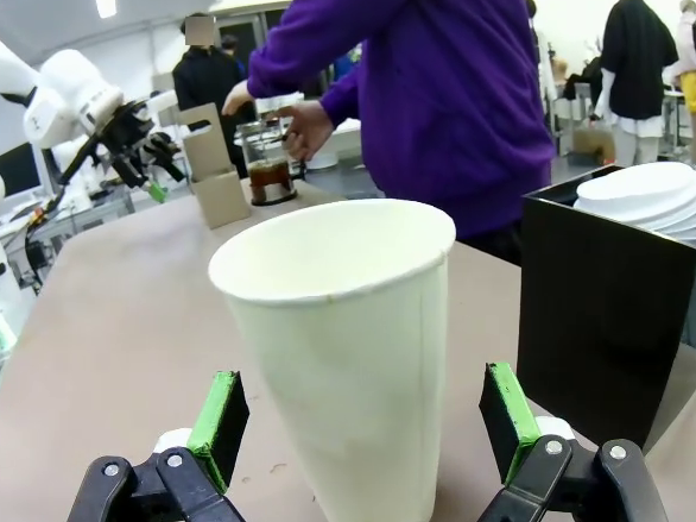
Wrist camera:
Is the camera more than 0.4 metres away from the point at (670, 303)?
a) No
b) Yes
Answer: a
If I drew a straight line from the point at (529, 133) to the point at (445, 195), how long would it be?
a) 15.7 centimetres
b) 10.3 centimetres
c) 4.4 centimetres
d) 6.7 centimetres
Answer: a
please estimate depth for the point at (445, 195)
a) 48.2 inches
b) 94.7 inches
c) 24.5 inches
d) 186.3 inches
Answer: c
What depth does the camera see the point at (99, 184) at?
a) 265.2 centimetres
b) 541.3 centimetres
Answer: a
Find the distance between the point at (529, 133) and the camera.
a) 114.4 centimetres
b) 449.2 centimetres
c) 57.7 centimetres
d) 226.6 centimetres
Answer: c
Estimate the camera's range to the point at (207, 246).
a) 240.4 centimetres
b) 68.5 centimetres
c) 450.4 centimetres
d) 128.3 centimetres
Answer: b
